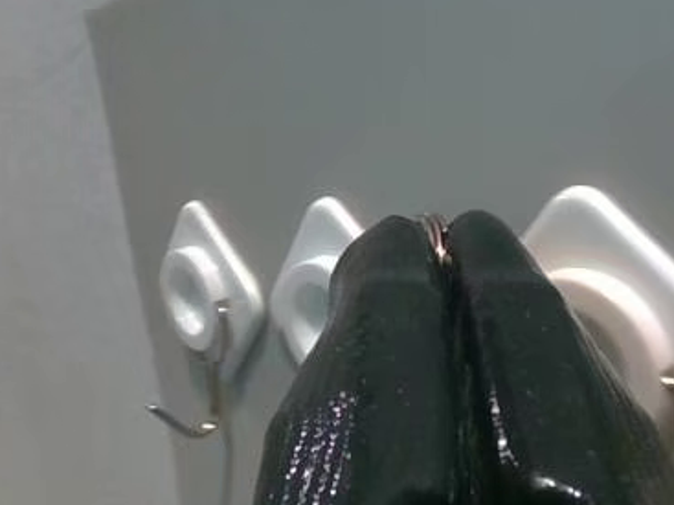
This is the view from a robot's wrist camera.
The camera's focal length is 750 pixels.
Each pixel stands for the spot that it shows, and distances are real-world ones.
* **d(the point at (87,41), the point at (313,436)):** 21.9 cm.
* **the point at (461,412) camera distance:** 6.7 cm.
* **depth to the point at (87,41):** 24.7 cm.
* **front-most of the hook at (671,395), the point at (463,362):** The point at (463,362).
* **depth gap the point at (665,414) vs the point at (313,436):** 4.1 cm.
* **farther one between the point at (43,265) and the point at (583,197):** The point at (43,265).
